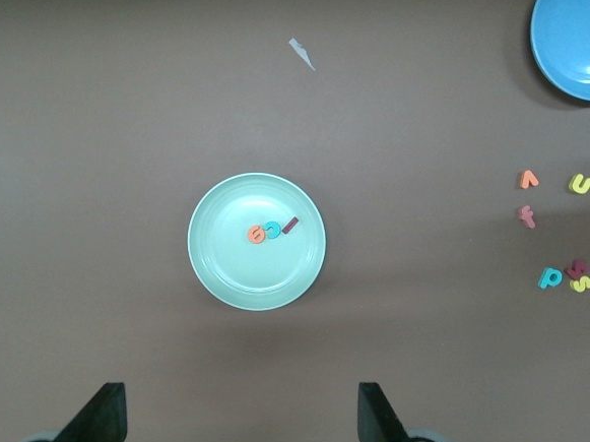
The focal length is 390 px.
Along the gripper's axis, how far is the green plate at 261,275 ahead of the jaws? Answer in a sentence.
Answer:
Projected onto the approach axis, the distance from the fingertips to the green plate at 261,275 comes to 42 cm.
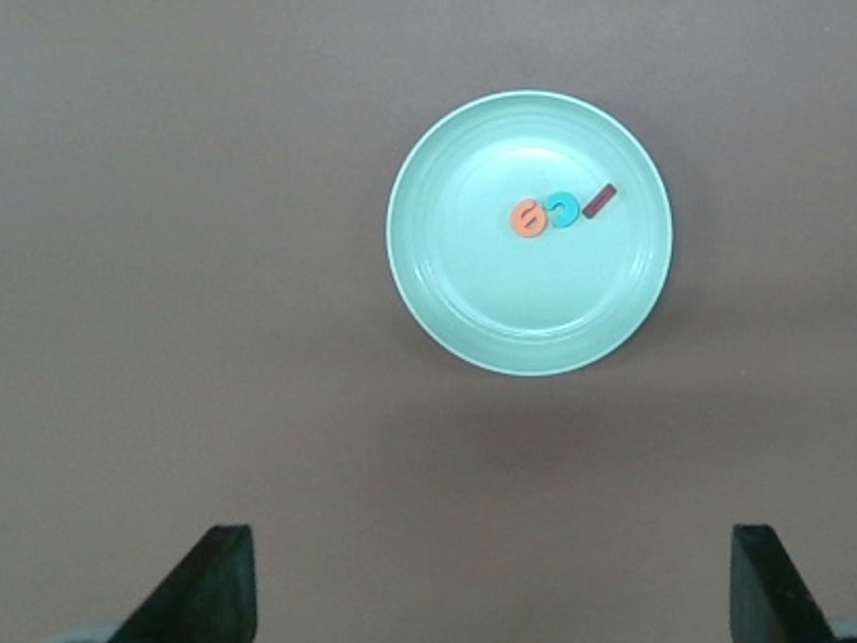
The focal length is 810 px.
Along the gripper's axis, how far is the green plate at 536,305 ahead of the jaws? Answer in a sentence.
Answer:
Projected onto the approach axis, the distance from the fingertips to the green plate at 536,305 comes to 41 cm.
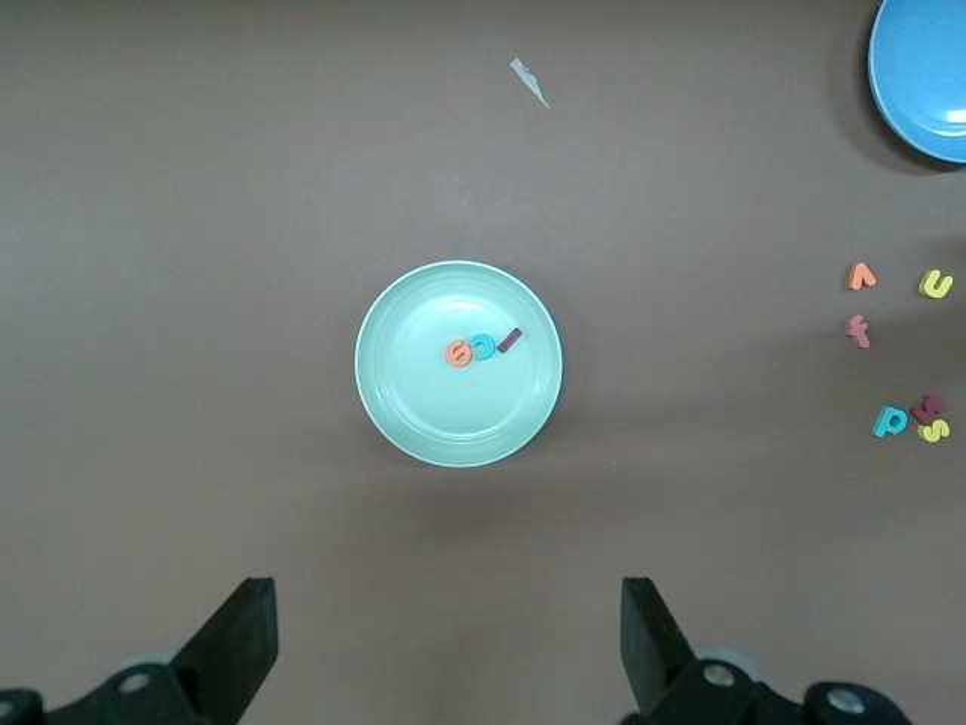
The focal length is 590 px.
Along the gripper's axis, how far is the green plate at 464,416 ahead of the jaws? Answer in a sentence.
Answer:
Projected onto the approach axis, the distance from the fingertips to the green plate at 464,416 comes to 41 cm.
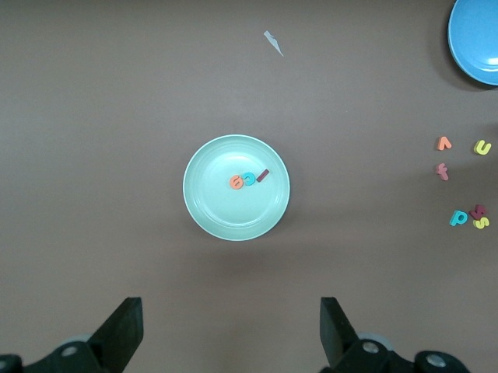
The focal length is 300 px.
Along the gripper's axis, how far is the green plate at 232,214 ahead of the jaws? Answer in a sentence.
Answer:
Projected onto the approach axis, the distance from the fingertips to the green plate at 232,214 comes to 41 cm.
